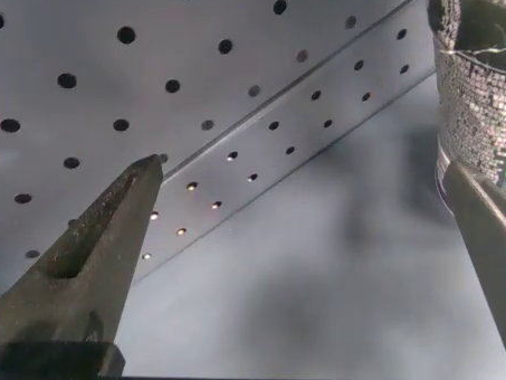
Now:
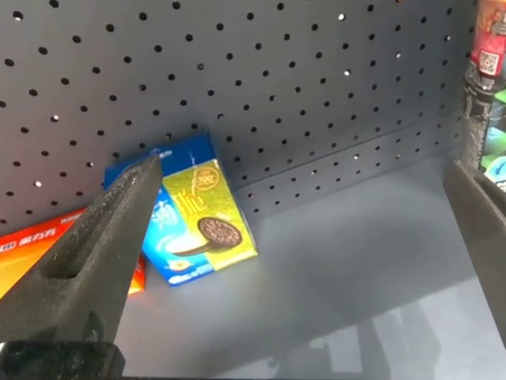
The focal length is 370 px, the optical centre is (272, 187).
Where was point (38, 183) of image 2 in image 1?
out of view
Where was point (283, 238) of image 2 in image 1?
[133, 358]
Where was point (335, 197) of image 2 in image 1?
[222, 236]
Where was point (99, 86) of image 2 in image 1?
out of view
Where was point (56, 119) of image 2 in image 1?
out of view
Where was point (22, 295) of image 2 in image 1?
on the gripper
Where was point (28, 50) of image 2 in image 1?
out of view
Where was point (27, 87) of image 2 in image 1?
out of view
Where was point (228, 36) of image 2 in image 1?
out of view
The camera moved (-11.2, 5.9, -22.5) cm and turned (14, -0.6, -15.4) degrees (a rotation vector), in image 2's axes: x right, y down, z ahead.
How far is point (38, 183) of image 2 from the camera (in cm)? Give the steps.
Match in image 1: out of view, so can't triangulate
Estimated depth ≈ 31.3 cm
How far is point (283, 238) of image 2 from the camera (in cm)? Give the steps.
Match in image 1: (133, 358)
Lens distortion: small
With the camera's turn undone = (133, 358) rotated by (-14, 0.6, 15.4) degrees = (58, 429)
Parallax in x = 58 - 283 = -225 px
Pixels from centre = 58 - 272 = -214 px
Depth = (focal length * move right - pixels from centre * move ahead) / parallax = (370 * (-11.2) - (-214) * (-22.5)) / (-225) = (-4144 - 4815) / (-225) = -8959 / (-225) = 39.8 cm
